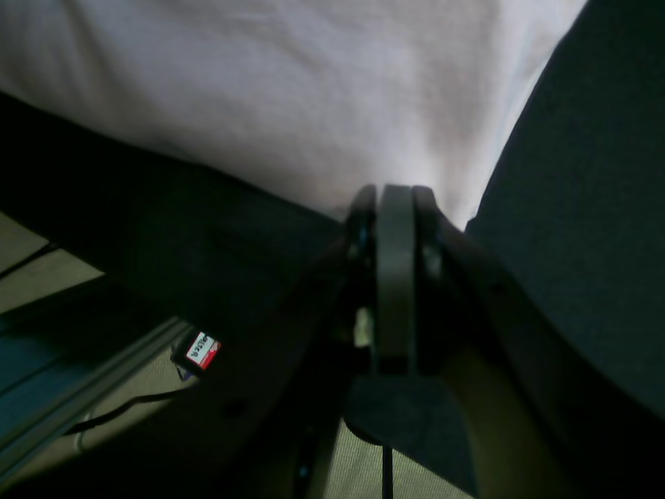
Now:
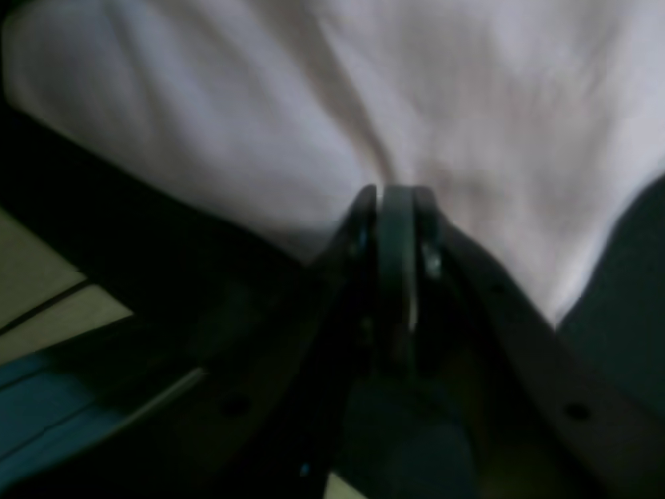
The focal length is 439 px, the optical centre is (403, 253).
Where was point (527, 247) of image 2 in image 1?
[443, 170]
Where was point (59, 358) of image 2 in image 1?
[16, 325]
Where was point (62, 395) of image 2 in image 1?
[24, 357]
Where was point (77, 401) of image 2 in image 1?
[40, 362]
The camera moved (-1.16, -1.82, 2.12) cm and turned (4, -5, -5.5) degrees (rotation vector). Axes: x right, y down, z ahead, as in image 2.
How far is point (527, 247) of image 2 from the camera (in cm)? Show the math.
In image 1: (443, 170)
Lens distortion: small
Corrected for the turn = (443, 170) rotated by (-4, 5, 5.5) degrees = (488, 207)
Shift in y = 207 - 247 = -40 px
Pixels from centre = 207 - 253 = -46 px
Depth = (focal length × move down - pixels from centre × move ahead) / shift = (439 × (-1.82) - (-46) × 2.12) / (-40) = (-798.98 - (-97.52)) / (-40) = -701.46 / (-40) = 17.5 cm
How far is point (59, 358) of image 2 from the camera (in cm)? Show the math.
In image 1: (16, 325)
Lens distortion: small
Corrected for the turn = (16, 325) rotated by (-4, 5, 5.5) degrees = (70, 317)
Shift in y = 317 - 358 = -41 px
Pixels from centre = 317 - 253 = 64 px
Depth = (focal length × move down - pixels from centre × move ahead) / shift = (439 × (-1.82) - 64 × 2.12) / (-41) = (-798.98 - 135.68) / (-41) = -934.66 / (-41) = 22.8 cm
